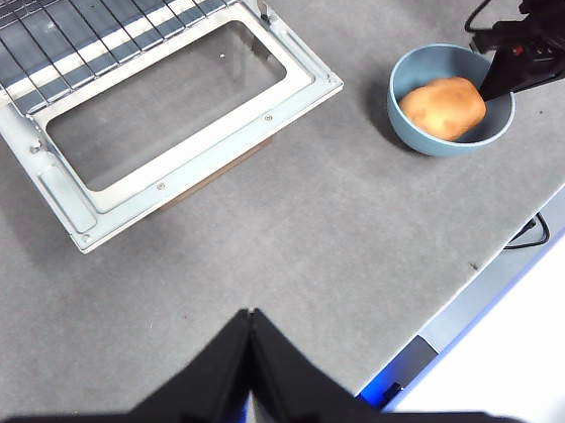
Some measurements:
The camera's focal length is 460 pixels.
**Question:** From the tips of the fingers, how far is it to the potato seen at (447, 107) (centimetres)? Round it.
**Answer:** 40 cm

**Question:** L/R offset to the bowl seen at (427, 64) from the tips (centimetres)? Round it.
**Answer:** right: 18 cm

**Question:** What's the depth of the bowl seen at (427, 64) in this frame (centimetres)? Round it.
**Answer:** 47 cm

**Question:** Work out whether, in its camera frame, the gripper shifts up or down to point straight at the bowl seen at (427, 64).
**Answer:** up

